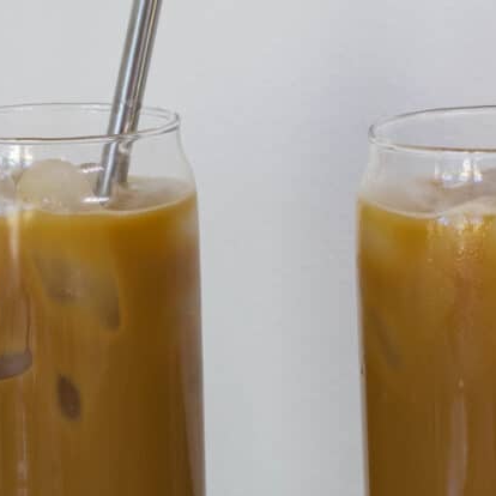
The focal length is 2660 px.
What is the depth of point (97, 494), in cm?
70.2
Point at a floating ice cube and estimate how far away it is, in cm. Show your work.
Location: (79, 288)
Edge pixels: (35, 256), (121, 314)
Span in pixels = √((121 - 35)² + (314 - 256)²) = 104 px
Actual span ≈ 2.7 cm
Distance = focal length · actual span / span in pixels = 2660 · 2.7 / 104 = 69.1 cm
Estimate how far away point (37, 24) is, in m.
0.854
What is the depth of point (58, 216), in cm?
68.3
